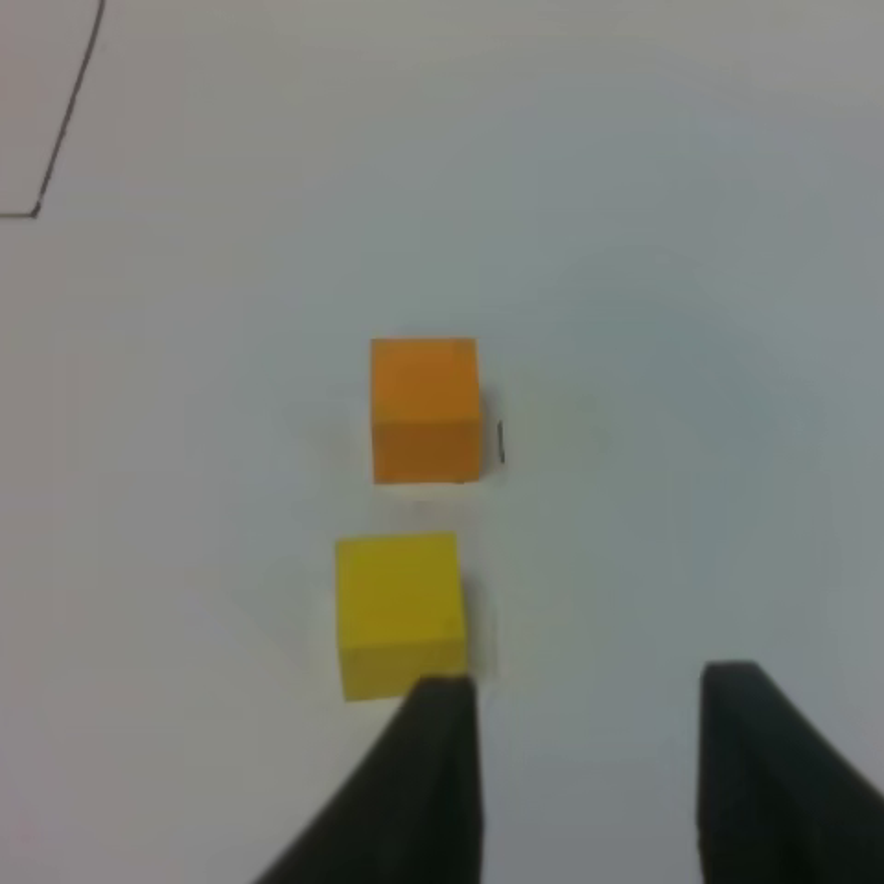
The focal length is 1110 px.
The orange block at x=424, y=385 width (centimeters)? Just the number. 3.8
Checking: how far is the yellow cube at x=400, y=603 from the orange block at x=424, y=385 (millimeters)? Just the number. 87
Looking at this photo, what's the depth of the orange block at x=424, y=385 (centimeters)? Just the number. 40.0
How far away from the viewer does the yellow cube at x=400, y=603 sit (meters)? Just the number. 0.349
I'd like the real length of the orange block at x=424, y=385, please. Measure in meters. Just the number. 0.053
